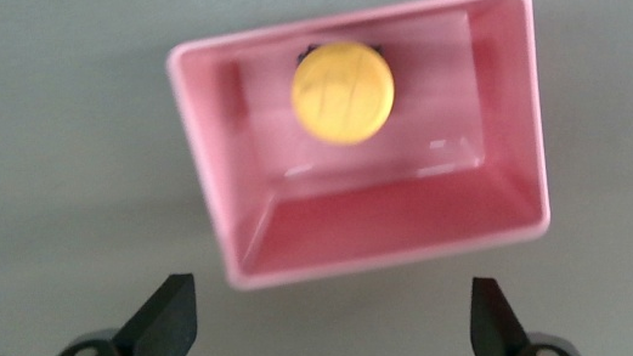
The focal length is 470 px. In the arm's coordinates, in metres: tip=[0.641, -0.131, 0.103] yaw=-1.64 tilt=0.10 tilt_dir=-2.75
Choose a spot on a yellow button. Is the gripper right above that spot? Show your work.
Yellow button: at (344, 94)
Going straight down, the gripper lands at: (339, 183)
Offset right in the image ~ 0.004 m
Offset up in the image ~ 0.064 m
Image right, in the arm's axes = (cos(yaw), sin(yaw)) = (cos(-1.64), sin(-1.64)) = (-0.069, -0.998)
Image up, in the arm's axes = (-sin(yaw), cos(yaw)) = (0.998, -0.069)
Move = offset right * image right + offset up * image up = 0.004 * (-0.069, -0.998) + 0.064 * (0.998, -0.069) = (0.064, -0.008) m
Goal = tip + move = (0.641, -0.131) + (0.064, -0.008) = (0.705, -0.139) m
Length of the move = sqrt(0.064**2 + (-0.008)**2) = 0.064 m
Lined up (within 0.02 m)? 0.064 >= 0.02, so no
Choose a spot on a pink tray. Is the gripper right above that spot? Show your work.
Pink tray: at (518, 130)
Going straight down, the gripper lands at: (339, 183)
Offset right in the image ~ 0.085 m
Offset up in the image ~ 0.040 m
Image right, in the arm's axes = (cos(yaw), sin(yaw)) = (cos(-1.64), sin(-1.64)) = (-0.069, -0.998)
Image up, in the arm's axes = (-sin(yaw), cos(yaw)) = (0.998, -0.069)
Move = offset right * image right + offset up * image up = 0.085 * (-0.069, -0.998) + 0.040 * (0.998, -0.069) = (0.034, -0.088) m
Goal = tip + move = (0.641, -0.131) + (0.034, -0.088) = (0.675, -0.219) m
Length of the move = sqrt(0.034**2 + (-0.088)**2) = 0.094 m
Lined up (within 0.02 m)? 0.094 >= 0.02, so no
